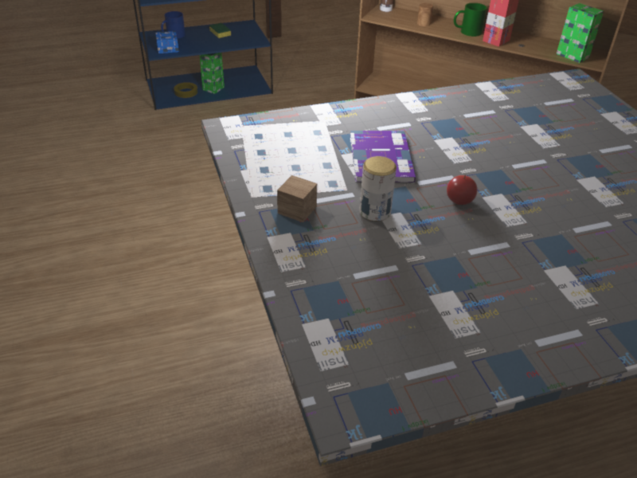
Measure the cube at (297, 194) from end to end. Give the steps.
Actual span ≈ 8.5 cm
Endpoints: (290, 217), (303, 178)
Span in pixels = √((303 − 290)² + (217 − 178)²) = 41 px
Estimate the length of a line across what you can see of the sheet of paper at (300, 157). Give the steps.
Actual span ≈ 20.9 cm
Endpoints: (246, 161), (335, 155)
Span in pixels = √((335 − 246)² + (161 − 155)²) = 89 px
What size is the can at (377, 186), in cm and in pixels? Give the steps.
Actual span ≈ 13.4 cm
Endpoints: (373, 221), (381, 156)
Span in pixels = √((381 − 373)² + (221 − 156)²) = 65 px
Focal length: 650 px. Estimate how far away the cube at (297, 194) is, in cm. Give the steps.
Distance from the camera = focal length × actual span / span in pixels = 650 × 8.5 / 41 = 134.8 cm
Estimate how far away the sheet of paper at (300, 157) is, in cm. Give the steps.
Distance from the camera = focal length × actual span / span in pixels = 650 × 20.9 / 89 = 152.6 cm
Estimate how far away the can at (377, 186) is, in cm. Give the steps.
Distance from the camera = focal length × actual span / span in pixels = 650 × 13.4 / 65 = 134.0 cm
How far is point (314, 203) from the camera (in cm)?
135.7
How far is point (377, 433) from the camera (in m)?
0.959
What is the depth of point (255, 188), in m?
1.416
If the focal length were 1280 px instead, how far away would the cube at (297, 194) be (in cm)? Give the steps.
Distance from the camera = focal length × actual span / span in pixels = 1280 × 8.5 / 41 = 265.4 cm
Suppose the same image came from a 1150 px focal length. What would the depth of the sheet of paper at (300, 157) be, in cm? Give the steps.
Distance from the camera = focal length × actual span / span in pixels = 1150 × 20.9 / 89 = 270.1 cm
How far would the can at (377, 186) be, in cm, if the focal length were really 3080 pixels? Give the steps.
Distance from the camera = focal length × actual span / span in pixels = 3080 × 13.4 / 65 = 635.0 cm
